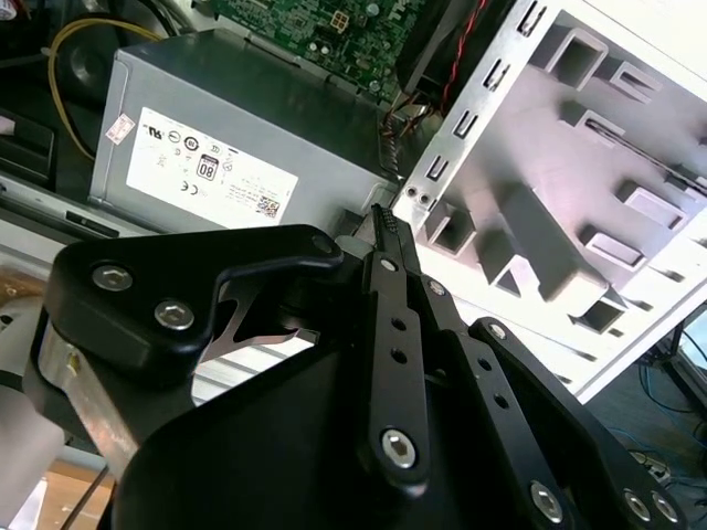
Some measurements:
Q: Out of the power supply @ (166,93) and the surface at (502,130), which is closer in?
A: power supply @ (166,93)
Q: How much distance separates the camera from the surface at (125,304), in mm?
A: 73
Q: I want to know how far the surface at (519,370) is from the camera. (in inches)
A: 4.2
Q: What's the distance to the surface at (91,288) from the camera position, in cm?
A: 7.2
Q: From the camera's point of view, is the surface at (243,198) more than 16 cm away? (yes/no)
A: yes
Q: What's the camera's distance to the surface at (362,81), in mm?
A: 320
